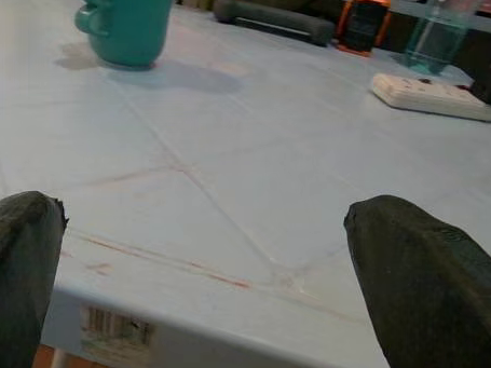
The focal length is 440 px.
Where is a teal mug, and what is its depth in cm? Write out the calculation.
Location: (130, 7)
Edge pixels: (83, 1), (168, 18)
Apparent span = √((168 - 83)² + (18 - 1)²) = 87 px
Real span ≈ 7.9 cm
Depth = focal length × real span / apparent span = 440 × 7.9 / 87 = 40.0 cm
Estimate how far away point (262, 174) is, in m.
0.298
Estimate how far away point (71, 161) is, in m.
0.267
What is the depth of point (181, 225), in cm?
23.3
